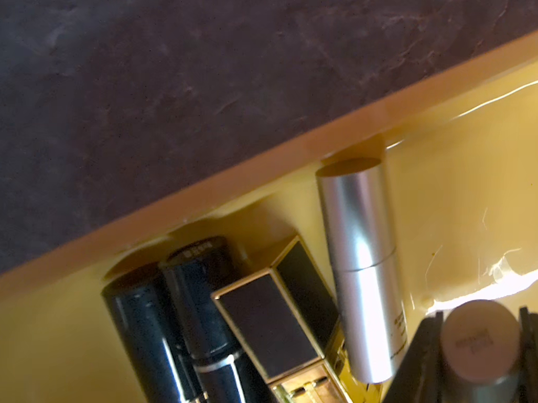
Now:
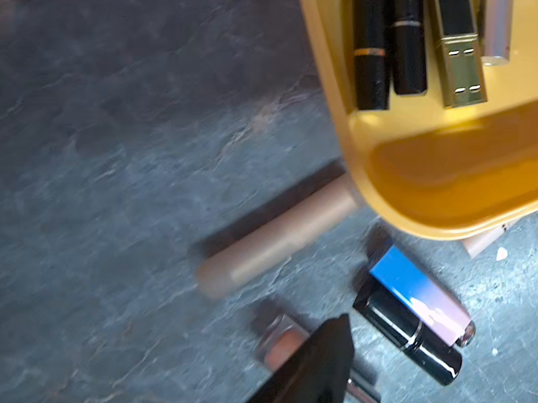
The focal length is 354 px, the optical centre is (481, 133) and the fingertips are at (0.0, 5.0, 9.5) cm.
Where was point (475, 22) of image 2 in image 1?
[318, 341]
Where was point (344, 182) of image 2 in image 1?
out of view
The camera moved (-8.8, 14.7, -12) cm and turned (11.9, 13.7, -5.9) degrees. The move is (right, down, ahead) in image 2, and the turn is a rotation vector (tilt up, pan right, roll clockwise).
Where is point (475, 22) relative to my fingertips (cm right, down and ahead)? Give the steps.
In image 1: (318, 341)
Lens distortion: small
Corrected for the turn = (318, 341) rotated by (-11.9, -13.7, 5.9) degrees = (120, 480)
Disparity in y = 480 − 22 = 458 px
Pixels from centre = 480 − 133 = 347 px
Depth = (focal length × move down − pixels from centre × move ahead) ÷ disparity = (354 × 14.7 − 347 × (-12)) ÷ 458 = (5203.8 − (-4164)) ÷ 458 = 9367.8 ÷ 458 = 20.5 cm
Right of the camera ≈ -0.3 cm
Down from the camera ≈ -6.0 cm
Offset = (right, down, depth) − fingertips = (-0.3, -6.0, 20.5) − (0.0, 5.0, 9.5) = (-0.3, -11.0, 11.0) cm
Would closing now pinch that exact spot? no
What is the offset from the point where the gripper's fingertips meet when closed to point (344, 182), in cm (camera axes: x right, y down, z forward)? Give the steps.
In image 1: out of view, so can't triangulate
Depth ≈ 19.8 cm
Right of the camera ≈ -7.6 cm
Down from the camera ≈ 2.6 cm
Offset = (right, down, depth) − fingertips = (-7.6, 2.6, 19.8) − (0.0, 5.0, 9.5) = (-7.6, -2.4, 10.3) cm
Would closing now pinch that exact spot? no
